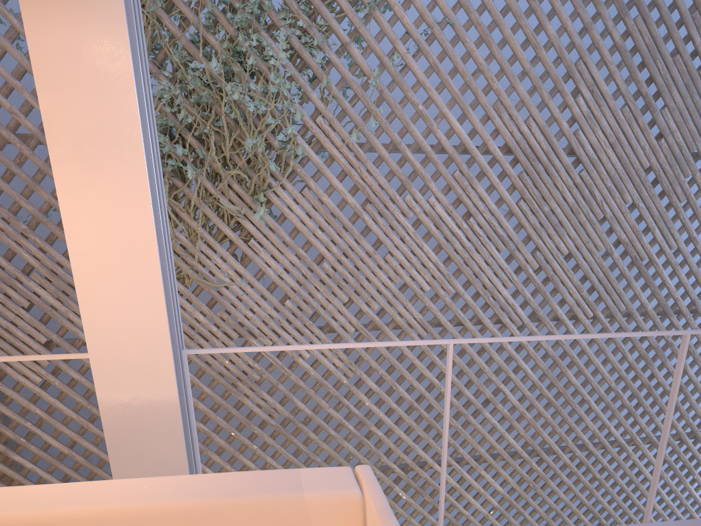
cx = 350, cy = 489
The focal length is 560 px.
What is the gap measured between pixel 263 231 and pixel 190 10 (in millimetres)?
779

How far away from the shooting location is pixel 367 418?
297 cm

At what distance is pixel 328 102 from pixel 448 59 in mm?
1645

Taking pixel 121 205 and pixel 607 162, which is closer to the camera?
pixel 121 205

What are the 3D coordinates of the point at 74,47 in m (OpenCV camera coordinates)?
(-0.42, -0.67, 0.86)

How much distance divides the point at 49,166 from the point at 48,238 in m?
0.27

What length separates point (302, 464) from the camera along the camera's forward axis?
291cm

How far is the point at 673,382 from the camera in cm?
135

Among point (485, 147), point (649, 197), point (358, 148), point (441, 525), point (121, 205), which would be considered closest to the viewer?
point (121, 205)

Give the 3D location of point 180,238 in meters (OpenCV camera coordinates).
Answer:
(-0.72, -1.06, 2.38)

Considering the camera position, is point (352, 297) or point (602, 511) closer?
point (352, 297)

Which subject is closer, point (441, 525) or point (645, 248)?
point (441, 525)

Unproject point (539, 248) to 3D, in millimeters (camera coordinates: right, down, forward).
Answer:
(941, -1196, 2801)

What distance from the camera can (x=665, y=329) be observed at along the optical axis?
316cm

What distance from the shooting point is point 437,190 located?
2.57 meters

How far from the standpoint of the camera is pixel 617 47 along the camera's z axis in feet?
8.34

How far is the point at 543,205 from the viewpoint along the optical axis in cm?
271

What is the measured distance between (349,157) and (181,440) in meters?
1.89

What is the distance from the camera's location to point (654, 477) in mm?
1442

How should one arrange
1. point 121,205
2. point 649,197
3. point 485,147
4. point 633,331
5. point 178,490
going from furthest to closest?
point 633,331 → point 649,197 → point 485,147 → point 121,205 → point 178,490

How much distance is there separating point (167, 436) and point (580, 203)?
2.58 m

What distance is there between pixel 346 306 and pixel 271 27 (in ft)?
3.63

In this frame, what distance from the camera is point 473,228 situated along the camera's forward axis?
2.68 metres
